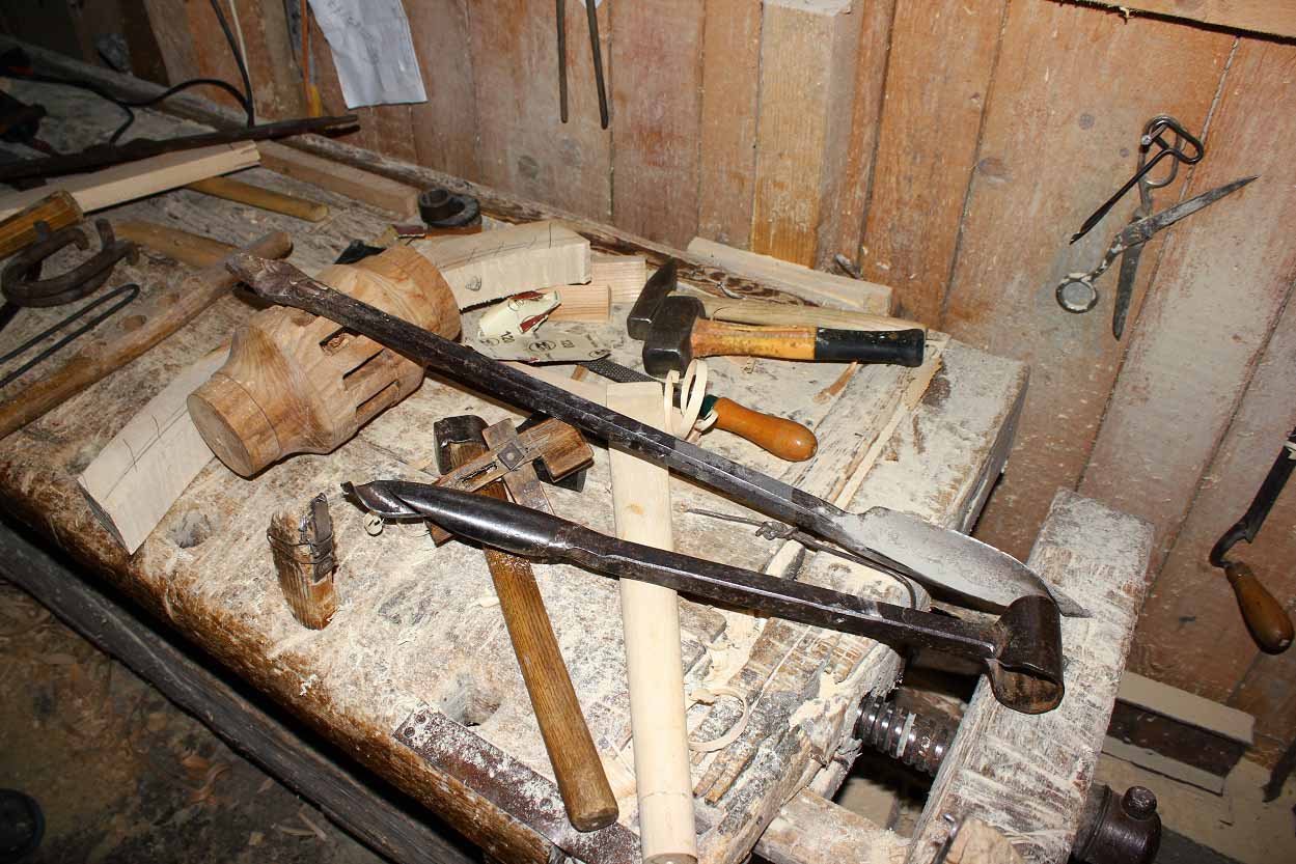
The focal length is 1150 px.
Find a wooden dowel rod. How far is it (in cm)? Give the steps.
Position in the image: (260, 198)
Endpoints: (188, 184), (327, 214)
Span in the image = √((327 - 188)² + (214 - 184)²) = 142 px
True span ≈ 18.9 cm
Depth = focal length × true span / span in the image = 1150 × 18.9 / 142 = 153.1 cm
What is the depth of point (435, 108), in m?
1.629
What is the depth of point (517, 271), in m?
1.280
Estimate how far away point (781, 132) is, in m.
1.308
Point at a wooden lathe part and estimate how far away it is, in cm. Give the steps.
Position in the image: (318, 365)
Endpoints: (209, 446), (445, 280)
Span in the image = √((445 - 209)² + (446 - 280)²) = 289 px
True span ≈ 27.1 cm
Depth = focal length × true span / span in the image = 1150 × 27.1 / 289 = 107.8 cm
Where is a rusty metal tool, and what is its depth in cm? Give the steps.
Position in the image: (696, 463)
Endpoints: (229, 261), (1085, 612)
Span in the image = √((1085 - 229)² + (612 - 261)²) = 925 px
True span ≈ 81.6 cm
Depth = focal length × true span / span in the image = 1150 × 81.6 / 925 = 101.4 cm
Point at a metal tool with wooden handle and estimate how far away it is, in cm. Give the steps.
Position in the image: (538, 651)
Endpoints: (457, 419), (600, 827)
Span in the image = √((600 - 457)² + (827 - 419)²) = 432 px
True span ≈ 35.3 cm
Depth = focal length × true span / span in the image = 1150 × 35.3 / 432 = 94.0 cm
